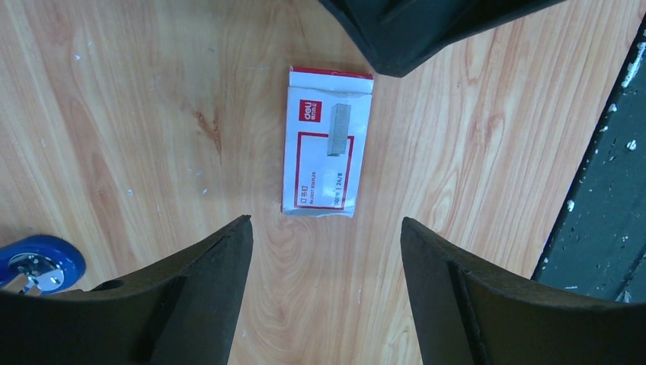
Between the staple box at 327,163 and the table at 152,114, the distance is 8.9 cm.
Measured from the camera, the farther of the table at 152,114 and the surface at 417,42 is the table at 152,114.
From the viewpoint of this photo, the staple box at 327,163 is 16.3 cm away.
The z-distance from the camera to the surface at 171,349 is 7.2 cm.
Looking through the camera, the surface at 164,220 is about 18.8 cm away.
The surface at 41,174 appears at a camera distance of 17.0 cm.
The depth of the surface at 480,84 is 16.1 cm.
